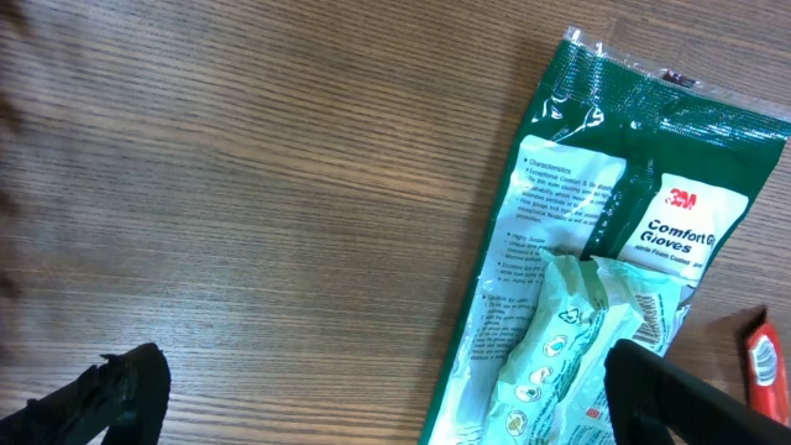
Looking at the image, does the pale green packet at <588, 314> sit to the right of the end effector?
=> Yes.
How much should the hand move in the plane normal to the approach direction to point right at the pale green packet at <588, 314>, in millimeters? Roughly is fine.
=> 85 millimetres to the right and 41 millimetres down.
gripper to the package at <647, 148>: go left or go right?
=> Right.
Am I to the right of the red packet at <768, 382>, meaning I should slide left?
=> No.
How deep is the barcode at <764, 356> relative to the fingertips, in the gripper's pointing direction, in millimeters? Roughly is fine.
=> 118 millimetres.
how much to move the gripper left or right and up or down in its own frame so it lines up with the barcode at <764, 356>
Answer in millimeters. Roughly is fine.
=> 233 millimetres to the right and 114 millimetres down.
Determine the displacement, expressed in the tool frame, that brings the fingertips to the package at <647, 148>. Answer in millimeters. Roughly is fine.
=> 116 millimetres to the right, 22 millimetres up and 110 millimetres forward.
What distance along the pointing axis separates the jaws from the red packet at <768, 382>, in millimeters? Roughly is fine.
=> 115 millimetres.
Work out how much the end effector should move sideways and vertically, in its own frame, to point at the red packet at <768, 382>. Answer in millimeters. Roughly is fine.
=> 239 millimetres to the right and 133 millimetres down.
